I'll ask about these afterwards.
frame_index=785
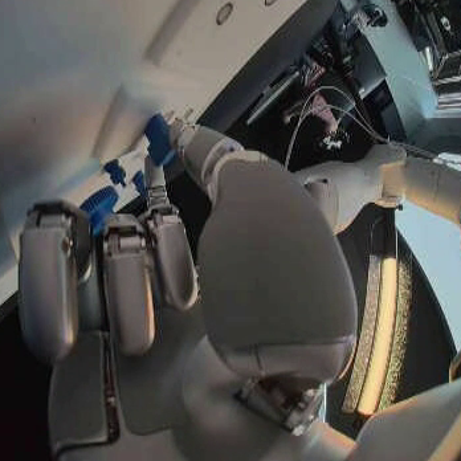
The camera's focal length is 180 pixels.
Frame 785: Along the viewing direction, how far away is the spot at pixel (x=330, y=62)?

About 40 cm

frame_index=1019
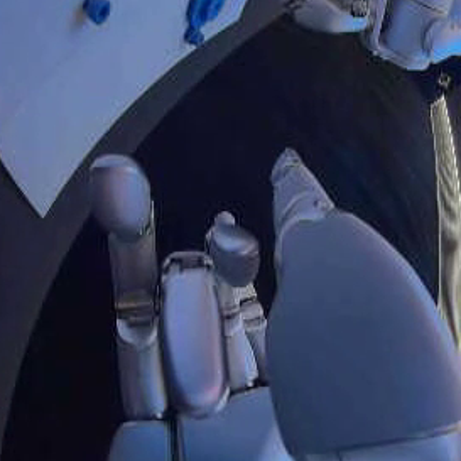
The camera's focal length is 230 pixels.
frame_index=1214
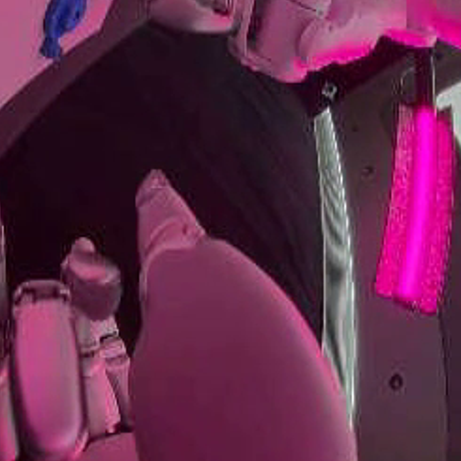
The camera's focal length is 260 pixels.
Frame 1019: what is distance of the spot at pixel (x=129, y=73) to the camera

About 21 cm

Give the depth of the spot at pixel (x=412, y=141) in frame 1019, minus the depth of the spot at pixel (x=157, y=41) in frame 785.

140 cm

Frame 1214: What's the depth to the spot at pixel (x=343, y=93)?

About 303 cm

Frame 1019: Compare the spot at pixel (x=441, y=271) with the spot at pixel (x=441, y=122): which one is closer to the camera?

The spot at pixel (x=441, y=271)

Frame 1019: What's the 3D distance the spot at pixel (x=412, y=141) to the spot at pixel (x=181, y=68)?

About 199 cm

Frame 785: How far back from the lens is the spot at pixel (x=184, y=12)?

About 5 cm

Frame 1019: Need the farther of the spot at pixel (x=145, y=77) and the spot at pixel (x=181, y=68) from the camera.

The spot at pixel (x=181, y=68)

